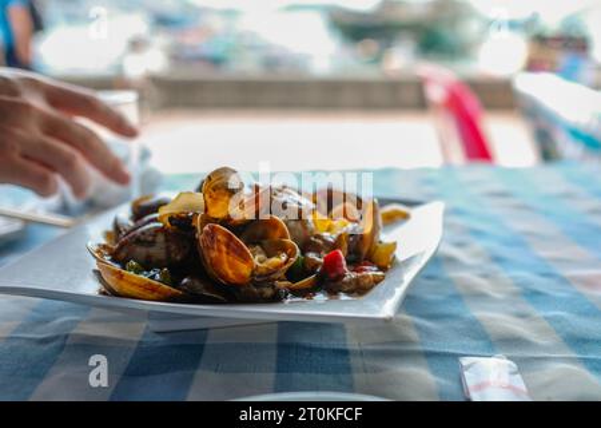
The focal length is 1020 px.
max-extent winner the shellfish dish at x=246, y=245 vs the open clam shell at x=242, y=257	shellfish dish
